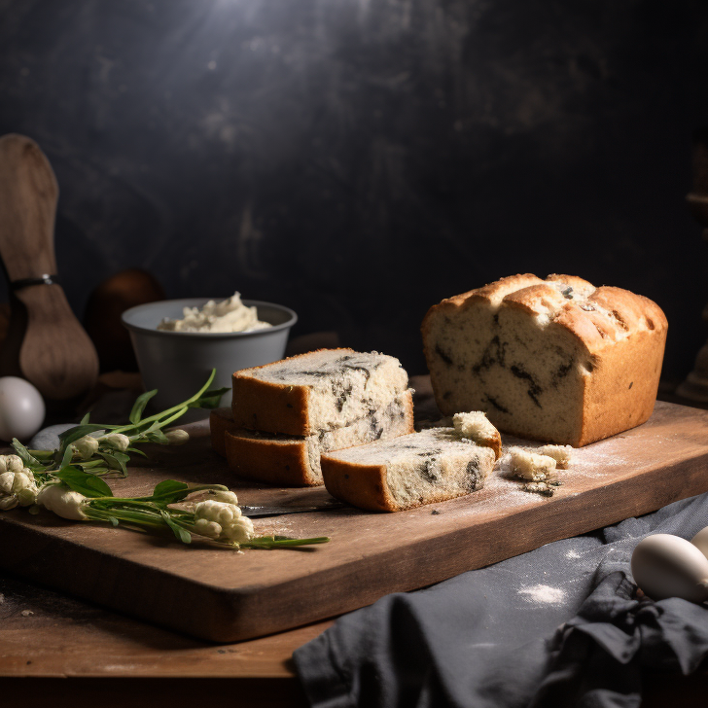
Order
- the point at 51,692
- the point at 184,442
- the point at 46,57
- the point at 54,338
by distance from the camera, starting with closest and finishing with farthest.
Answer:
1. the point at 51,692
2. the point at 184,442
3. the point at 54,338
4. the point at 46,57

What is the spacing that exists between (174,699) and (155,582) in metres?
0.23

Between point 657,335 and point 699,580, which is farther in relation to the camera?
point 657,335

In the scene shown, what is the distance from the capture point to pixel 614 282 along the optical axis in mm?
4308

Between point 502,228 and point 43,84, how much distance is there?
1854 millimetres

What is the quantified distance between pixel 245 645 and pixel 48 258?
1.78 m

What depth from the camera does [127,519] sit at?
6.73ft

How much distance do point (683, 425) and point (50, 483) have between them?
1548 mm

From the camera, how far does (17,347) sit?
124 inches

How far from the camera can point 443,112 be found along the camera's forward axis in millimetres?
4320

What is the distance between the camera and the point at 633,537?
2.22 meters

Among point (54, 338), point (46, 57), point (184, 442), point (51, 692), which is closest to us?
point (51, 692)

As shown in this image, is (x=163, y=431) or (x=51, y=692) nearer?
(x=51, y=692)

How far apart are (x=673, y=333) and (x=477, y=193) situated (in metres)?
0.97

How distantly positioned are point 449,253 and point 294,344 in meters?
0.81

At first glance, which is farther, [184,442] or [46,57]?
[46,57]

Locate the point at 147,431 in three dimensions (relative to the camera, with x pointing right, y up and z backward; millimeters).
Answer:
(-477, -179, -2499)

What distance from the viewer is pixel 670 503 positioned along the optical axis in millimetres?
2440

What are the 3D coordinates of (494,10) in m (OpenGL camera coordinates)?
(0.53, 1.31, -4.19)

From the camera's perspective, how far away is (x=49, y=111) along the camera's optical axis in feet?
13.6

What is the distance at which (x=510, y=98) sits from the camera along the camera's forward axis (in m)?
4.27

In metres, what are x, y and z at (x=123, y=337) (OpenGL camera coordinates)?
(-0.77, 0.05, -3.62)

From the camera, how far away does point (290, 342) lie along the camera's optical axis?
160 inches
